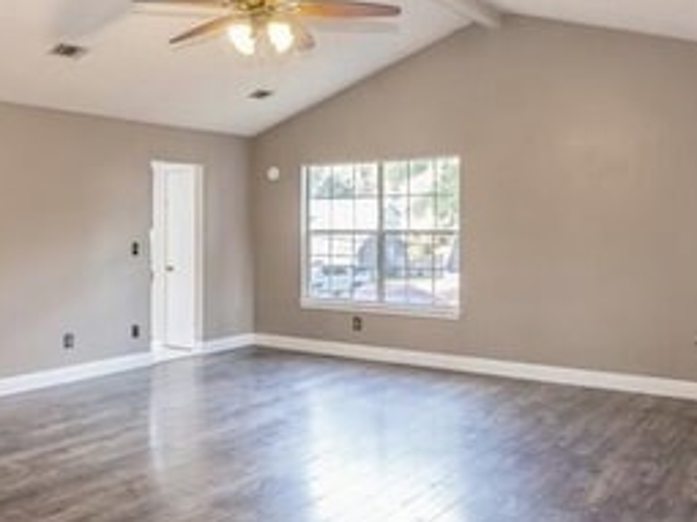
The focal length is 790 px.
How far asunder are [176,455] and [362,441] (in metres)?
1.21

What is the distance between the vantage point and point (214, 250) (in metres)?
8.40

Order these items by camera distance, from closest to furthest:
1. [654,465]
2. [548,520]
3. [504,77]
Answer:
[548,520] → [654,465] → [504,77]

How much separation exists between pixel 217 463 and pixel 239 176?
467 centimetres

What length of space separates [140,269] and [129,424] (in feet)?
7.93

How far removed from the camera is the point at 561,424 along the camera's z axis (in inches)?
225

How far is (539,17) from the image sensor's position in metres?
7.00

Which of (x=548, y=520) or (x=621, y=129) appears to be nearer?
(x=548, y=520)

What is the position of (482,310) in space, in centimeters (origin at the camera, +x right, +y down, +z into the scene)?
(117, 44, 751)

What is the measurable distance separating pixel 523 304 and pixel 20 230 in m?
4.41

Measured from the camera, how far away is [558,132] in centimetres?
708

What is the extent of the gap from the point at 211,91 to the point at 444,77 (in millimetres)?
2181

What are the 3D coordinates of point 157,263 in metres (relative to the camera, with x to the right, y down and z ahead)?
(-2.16, 0.03, 8.61)

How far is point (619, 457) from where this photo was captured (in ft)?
16.4

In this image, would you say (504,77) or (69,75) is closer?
(69,75)

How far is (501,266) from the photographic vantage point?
7410 millimetres

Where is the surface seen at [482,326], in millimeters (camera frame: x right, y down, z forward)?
(1169, 593, 7517)

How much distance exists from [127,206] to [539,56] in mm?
3926

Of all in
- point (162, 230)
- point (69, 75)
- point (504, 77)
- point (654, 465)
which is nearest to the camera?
point (654, 465)

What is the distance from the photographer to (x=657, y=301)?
6775mm

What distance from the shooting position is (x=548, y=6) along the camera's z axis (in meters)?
6.30

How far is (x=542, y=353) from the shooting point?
7.25m
